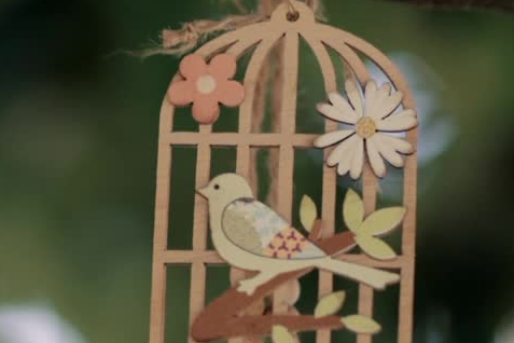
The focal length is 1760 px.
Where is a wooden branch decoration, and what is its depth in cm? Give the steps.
Location: (261, 326)
Edge pixels: (197, 341), (355, 245)
Span in the image = sqrt((355 - 197)^2 + (341 - 245)^2) = 185 px
Real span: about 4.9 cm
Depth = focal length * real span / span in the image = 1760 * 4.9 / 185 = 46.6 cm
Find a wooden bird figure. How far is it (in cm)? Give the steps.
Location: (268, 238)
Edge pixels: (198, 192), (383, 287)
Span in the image = sqrt((383 - 198)^2 + (287 - 192)^2) = 208 px
Real span: about 5.5 cm
Depth = focal length * real span / span in the image = 1760 * 5.5 / 208 = 46.5 cm
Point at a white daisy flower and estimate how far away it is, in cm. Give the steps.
Location: (366, 128)
Edge pixels: (341, 173), (391, 85)
Span in the image = sqrt((391 - 341)^2 + (173 - 85)^2) = 101 px
Real span: about 2.7 cm
Depth = focal length * real span / span in the image = 1760 * 2.7 / 101 = 47.0 cm
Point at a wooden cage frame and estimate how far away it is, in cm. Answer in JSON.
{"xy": [282, 203], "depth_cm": 46.7}
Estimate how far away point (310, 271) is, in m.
0.479
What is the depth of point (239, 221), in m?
0.464
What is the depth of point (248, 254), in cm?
46.4
